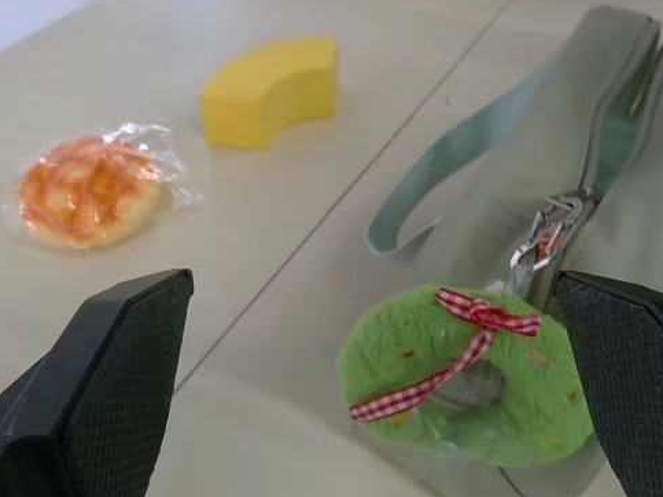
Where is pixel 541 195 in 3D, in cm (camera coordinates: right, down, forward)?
(7.5, -1.9, 19.5)

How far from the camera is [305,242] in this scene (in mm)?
372

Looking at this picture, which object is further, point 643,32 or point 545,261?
point 643,32

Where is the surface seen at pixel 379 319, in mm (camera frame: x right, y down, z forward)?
(15, 21, 164)

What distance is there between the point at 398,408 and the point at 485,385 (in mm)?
27

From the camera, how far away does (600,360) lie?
0.09m

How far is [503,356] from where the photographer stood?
155 mm

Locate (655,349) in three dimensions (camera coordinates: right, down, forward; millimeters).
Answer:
(44, 14, 74)

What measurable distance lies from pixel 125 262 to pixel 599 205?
0.29 metres

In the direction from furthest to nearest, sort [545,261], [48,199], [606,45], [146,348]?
1. [48,199]
2. [606,45]
3. [545,261]
4. [146,348]

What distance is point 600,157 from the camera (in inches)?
8.37

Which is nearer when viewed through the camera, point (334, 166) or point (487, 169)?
point (487, 169)

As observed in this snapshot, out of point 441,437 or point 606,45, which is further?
point 606,45

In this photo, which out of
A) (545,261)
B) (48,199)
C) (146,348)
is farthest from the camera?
(48,199)

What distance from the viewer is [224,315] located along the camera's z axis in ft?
1.09

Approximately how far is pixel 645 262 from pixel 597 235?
0.70 inches

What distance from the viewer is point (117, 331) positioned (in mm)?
71

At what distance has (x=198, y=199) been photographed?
0.40m

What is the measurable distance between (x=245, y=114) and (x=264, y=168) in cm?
4.3

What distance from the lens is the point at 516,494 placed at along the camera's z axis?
0.22 metres

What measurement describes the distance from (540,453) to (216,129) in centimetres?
34.2

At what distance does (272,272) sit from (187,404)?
0.10 meters

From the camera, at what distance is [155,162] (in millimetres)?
412
